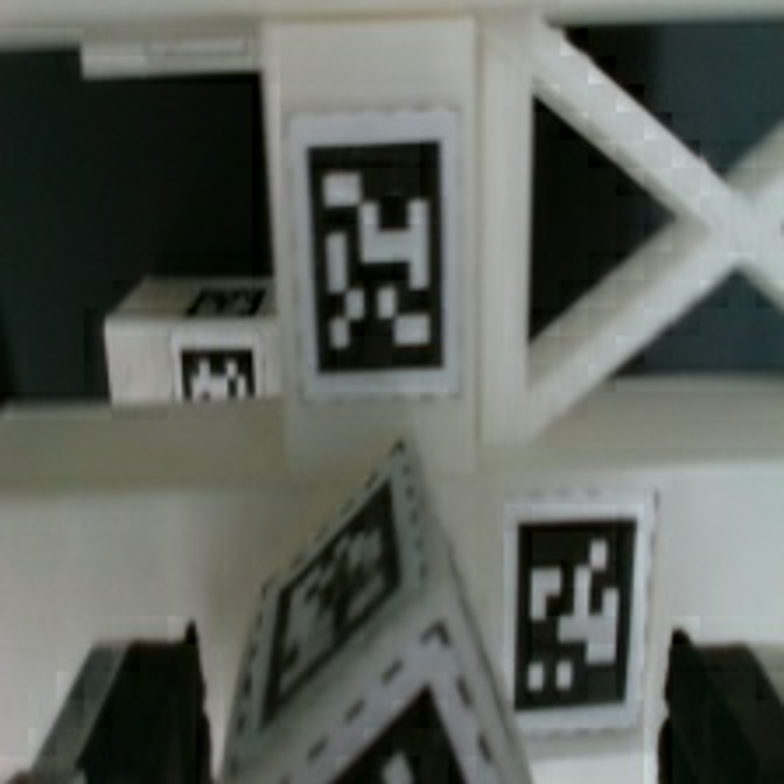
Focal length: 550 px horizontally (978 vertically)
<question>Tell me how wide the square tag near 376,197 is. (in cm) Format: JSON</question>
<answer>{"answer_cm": 2.4}</answer>
